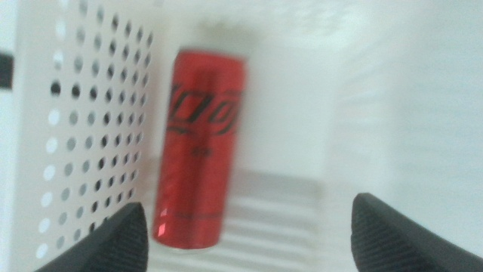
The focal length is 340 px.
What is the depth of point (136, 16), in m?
0.26
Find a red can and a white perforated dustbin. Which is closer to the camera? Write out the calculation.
Red can: pixel (201, 143), depth ≈ 23.6 cm
White perforated dustbin: pixel (83, 113), depth ≈ 21.2 cm
Compare the depths: 21.2 < 23.6
Closer: white perforated dustbin
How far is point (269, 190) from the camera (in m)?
0.29
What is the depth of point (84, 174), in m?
0.22
